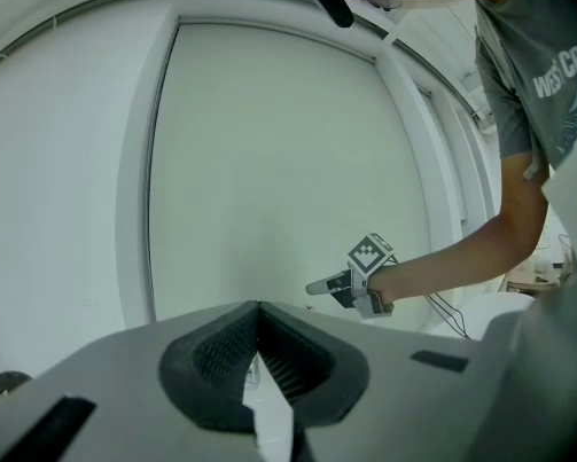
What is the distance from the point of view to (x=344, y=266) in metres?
0.719

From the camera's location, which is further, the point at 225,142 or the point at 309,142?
the point at 309,142

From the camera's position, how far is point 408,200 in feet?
3.110

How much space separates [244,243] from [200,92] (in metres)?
0.660

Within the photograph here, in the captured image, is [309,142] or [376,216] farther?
[376,216]

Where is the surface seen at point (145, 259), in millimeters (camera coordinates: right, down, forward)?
(-449, 99, 434)

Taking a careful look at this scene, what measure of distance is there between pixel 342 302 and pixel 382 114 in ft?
3.912

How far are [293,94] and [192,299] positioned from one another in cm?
97.4

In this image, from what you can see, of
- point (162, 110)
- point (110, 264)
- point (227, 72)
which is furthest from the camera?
point (227, 72)

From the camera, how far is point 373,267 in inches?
12.05

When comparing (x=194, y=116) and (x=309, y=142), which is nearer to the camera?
(x=194, y=116)

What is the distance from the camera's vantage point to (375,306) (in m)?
0.312

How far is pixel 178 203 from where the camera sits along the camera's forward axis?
0.493 m

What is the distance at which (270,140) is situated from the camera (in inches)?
25.01

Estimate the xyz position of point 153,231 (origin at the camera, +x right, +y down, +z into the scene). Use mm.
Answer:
(-433, 5, 455)

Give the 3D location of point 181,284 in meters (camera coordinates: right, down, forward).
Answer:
(-0.336, 0.180, 0.480)

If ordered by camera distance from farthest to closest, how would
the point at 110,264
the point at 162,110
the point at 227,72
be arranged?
the point at 227,72, the point at 162,110, the point at 110,264

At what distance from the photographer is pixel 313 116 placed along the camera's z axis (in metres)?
0.733

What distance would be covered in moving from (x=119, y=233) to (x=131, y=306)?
203 millimetres

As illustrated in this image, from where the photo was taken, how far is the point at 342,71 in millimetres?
878

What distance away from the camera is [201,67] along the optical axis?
0.538m

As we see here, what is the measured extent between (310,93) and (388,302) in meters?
0.940

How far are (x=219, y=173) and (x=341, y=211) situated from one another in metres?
0.511
